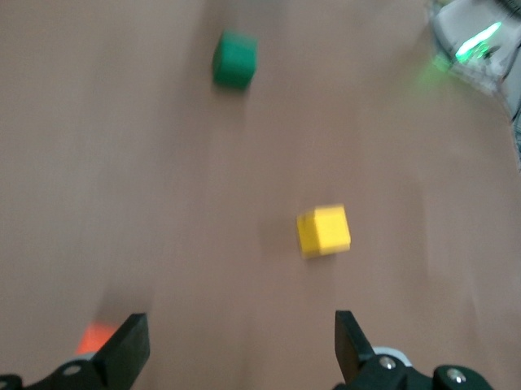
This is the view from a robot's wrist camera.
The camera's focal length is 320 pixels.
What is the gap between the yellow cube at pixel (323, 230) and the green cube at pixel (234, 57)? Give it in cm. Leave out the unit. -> 19.8
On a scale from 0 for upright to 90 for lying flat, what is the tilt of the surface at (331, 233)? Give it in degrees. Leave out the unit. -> 88
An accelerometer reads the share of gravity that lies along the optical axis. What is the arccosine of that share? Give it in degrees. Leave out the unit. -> 28
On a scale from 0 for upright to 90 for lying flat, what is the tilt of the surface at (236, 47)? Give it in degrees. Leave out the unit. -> 89
